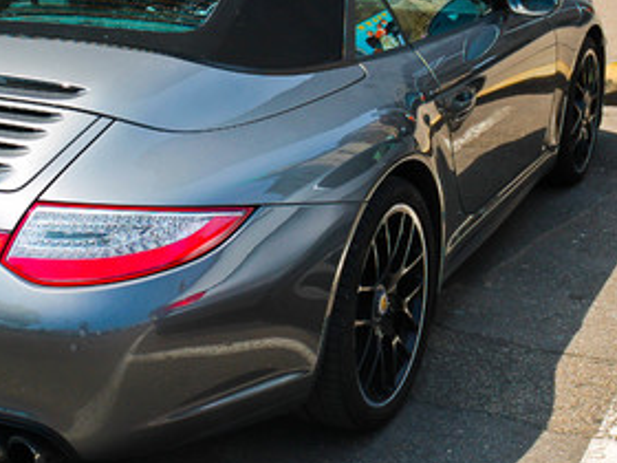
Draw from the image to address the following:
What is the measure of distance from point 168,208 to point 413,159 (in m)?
0.99

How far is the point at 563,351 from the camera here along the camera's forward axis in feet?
13.5

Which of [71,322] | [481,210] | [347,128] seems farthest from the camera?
[481,210]

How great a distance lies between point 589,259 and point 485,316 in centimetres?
74

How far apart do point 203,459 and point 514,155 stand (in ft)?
6.07

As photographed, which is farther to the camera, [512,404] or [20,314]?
[512,404]

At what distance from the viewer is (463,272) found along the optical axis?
4748 mm

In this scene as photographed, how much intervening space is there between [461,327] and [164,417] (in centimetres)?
169

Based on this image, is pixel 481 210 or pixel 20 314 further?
pixel 481 210

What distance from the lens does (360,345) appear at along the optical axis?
338 cm

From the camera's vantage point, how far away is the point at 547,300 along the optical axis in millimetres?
4480

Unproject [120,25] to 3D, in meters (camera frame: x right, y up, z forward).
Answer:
(-0.54, 0.60, 3.46)

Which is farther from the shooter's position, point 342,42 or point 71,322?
point 342,42

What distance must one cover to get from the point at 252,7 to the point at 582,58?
250 centimetres

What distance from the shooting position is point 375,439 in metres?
3.52

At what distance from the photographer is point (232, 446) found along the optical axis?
3482 mm

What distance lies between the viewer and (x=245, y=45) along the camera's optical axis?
334 cm

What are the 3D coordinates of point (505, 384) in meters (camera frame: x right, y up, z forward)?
(0.60, -0.47, 3.87)

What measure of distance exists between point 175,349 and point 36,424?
37cm

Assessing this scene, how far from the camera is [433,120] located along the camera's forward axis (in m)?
3.75

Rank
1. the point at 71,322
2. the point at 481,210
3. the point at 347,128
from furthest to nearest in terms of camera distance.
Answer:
1. the point at 481,210
2. the point at 347,128
3. the point at 71,322

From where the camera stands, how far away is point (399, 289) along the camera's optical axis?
358cm

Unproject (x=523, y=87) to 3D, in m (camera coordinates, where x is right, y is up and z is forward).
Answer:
(0.80, 0.54, 4.63)
